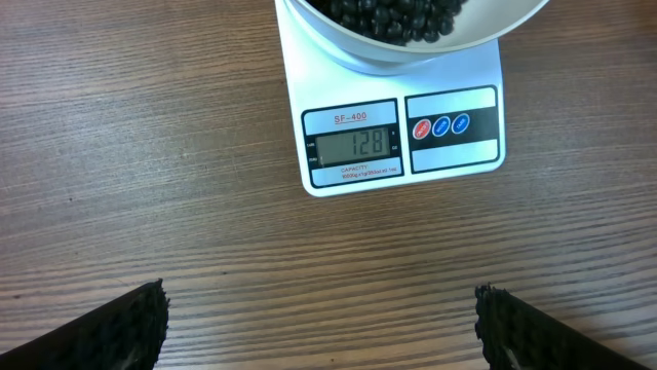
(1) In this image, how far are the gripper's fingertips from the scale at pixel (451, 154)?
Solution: About 182 millimetres
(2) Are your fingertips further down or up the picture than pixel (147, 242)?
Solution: Down
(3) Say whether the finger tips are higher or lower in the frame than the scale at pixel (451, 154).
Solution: Lower
